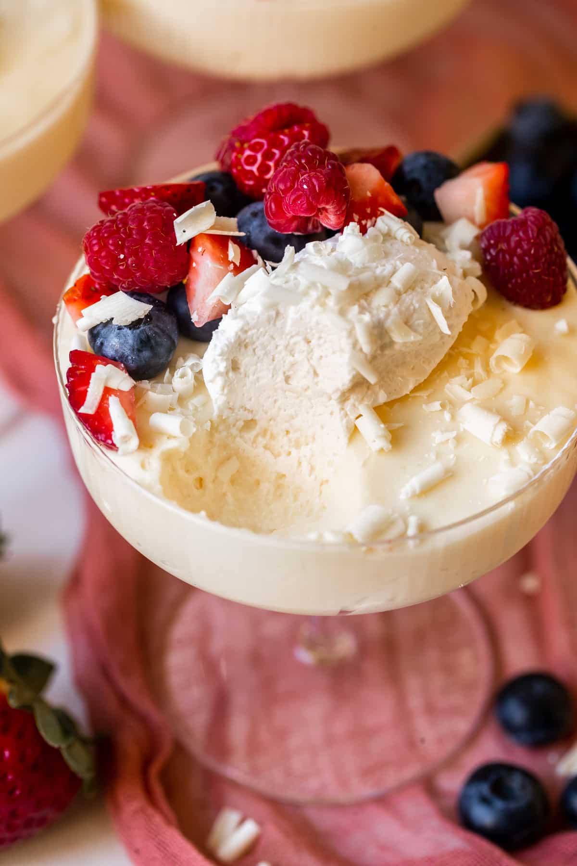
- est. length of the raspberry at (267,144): 0.019 metres
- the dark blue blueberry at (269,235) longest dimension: 0.016 metres
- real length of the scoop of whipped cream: 0.048 metres
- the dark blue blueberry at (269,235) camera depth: 0.265 metres
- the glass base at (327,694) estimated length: 0.075 metres
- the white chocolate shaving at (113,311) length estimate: 0.014 metres
